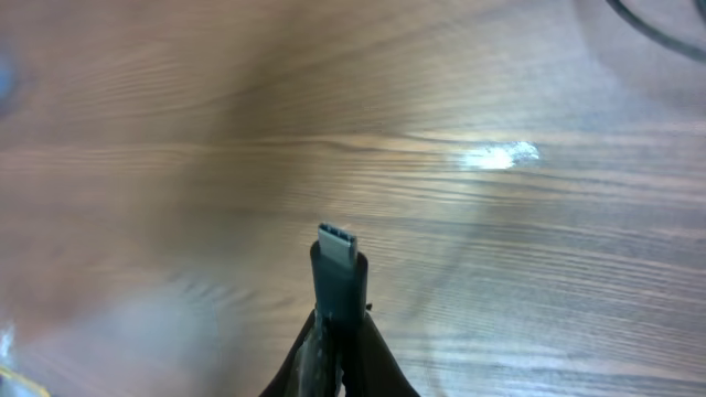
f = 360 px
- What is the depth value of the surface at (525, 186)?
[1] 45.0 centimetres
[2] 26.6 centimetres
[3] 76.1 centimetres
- [2] 26.6 centimetres
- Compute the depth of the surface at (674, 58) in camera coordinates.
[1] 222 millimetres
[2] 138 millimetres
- [1] 222 millimetres
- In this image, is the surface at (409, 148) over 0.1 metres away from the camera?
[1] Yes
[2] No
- [1] Yes
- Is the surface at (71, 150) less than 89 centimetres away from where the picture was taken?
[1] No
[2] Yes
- [2] Yes
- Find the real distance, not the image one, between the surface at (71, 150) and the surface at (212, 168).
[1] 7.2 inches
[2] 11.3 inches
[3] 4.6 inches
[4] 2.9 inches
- [2] 11.3 inches
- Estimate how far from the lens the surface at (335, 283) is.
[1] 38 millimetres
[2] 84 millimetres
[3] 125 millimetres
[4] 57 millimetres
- [2] 84 millimetres
